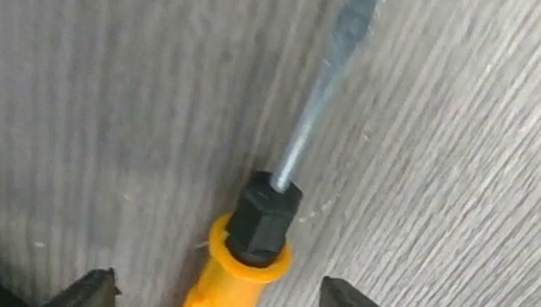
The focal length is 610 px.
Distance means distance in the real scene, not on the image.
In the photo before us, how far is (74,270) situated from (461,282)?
4.12 inches

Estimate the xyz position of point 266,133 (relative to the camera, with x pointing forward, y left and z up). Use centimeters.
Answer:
(13.0, 0.1, 0.4)

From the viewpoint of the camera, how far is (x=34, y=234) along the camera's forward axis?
0.15m

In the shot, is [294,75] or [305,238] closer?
[294,75]

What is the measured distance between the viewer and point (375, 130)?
130 mm

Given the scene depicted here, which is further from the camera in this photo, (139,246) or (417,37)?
(139,246)

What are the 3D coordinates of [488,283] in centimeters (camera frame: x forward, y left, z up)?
(16.8, -5.9, -3.6)

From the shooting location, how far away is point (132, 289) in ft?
0.54

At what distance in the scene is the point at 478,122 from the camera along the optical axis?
130mm

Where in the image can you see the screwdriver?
(266, 215)

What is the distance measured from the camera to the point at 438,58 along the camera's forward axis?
119 mm

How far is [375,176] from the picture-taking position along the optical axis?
0.14 m

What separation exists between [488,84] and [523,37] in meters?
0.01

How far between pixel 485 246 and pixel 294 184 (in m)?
0.06

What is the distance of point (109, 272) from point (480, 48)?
9.5 centimetres

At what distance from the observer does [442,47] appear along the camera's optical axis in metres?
0.12

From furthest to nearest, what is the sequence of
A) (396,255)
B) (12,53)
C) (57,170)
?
(396,255), (57,170), (12,53)

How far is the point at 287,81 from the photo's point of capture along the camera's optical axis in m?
0.12
